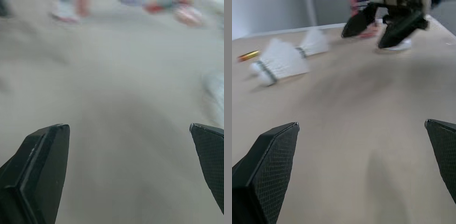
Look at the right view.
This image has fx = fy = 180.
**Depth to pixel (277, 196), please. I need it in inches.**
2.8

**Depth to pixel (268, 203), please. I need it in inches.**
2.6

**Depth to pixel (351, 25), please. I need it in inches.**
11.1

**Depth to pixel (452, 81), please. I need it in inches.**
9.0

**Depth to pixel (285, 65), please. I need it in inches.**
12.4

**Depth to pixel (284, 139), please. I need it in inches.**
3.2

